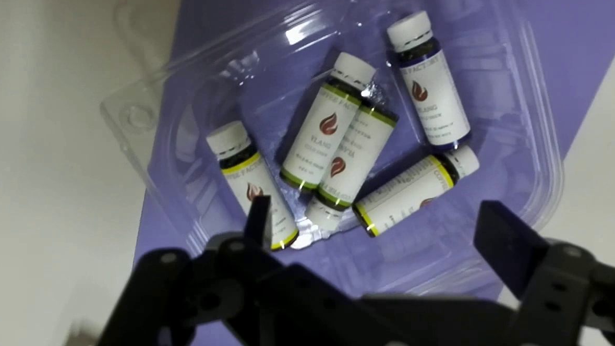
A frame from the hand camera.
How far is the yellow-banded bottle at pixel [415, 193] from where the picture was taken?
0.228 m.
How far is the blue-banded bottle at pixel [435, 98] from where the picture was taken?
0.213 m.
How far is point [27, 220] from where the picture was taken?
0.229 m.
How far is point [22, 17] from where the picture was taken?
0.196 m.
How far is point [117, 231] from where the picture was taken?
0.237 m.
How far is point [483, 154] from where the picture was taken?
0.248 m.
